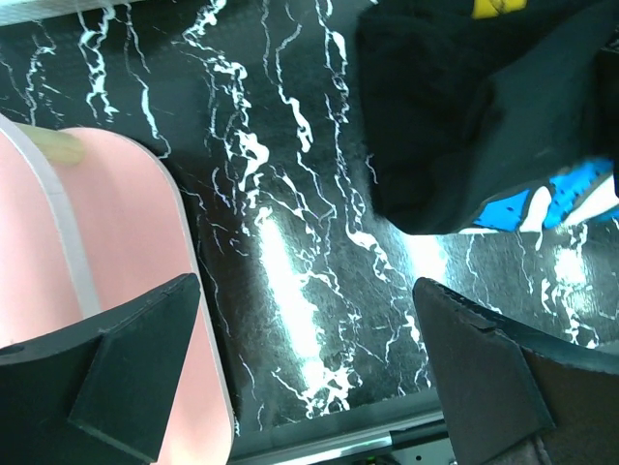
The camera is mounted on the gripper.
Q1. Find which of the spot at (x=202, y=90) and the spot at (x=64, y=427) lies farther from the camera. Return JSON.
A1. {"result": "spot at (x=202, y=90)"}

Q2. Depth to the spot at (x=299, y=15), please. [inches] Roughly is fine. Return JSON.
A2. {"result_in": 14}

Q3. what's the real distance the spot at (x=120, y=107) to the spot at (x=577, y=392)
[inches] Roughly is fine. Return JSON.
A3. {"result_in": 16}

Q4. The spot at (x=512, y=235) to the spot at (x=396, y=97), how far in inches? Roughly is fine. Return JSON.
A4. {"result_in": 7}

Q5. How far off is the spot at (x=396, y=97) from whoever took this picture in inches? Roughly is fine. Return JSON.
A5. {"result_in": 14}

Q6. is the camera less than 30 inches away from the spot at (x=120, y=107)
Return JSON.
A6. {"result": true}

